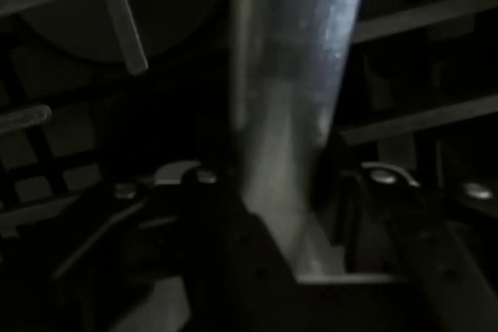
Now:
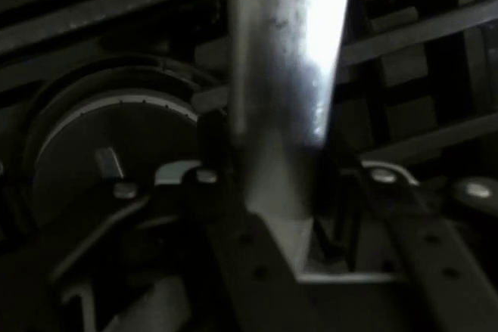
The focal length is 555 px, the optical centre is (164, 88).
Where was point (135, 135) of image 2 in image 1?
out of view
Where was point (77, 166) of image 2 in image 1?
out of view
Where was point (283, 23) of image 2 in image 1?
moved
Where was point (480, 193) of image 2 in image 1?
on the gripper
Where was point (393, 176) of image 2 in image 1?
on the gripper
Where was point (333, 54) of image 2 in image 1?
moved
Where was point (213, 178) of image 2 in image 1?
on the gripper
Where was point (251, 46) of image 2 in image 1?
moved
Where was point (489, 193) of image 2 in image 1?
on the gripper
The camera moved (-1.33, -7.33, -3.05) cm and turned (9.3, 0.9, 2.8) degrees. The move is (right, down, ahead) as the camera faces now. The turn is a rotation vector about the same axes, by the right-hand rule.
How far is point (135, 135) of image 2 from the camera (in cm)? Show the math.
Same point in image 1: out of view, so can't triangulate
Estimated depth ≈ 27.9 cm
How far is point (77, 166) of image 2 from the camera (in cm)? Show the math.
Same point in image 1: out of view, so can't triangulate
Estimated depth ≈ 28.1 cm
